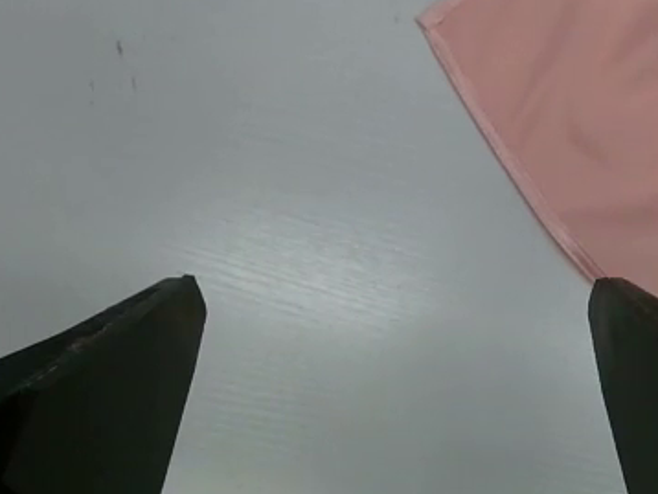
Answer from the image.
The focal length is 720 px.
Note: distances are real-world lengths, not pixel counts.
[INFO] point 10,26 distance from point 567,463: 34.3 centimeters.
[INFO] nearer item, point 10,26 vs point 41,388: Point 41,388.
[INFO] point 600,179 ↔ point 480,112 distance: 6.7 centimeters.
[INFO] distance between point 528,232 and point 151,430: 24.4 centimeters.
[INFO] point 600,179 z-depth: 33.4 centimeters.
[INFO] distance camera to point 151,430: 13.1 centimeters.
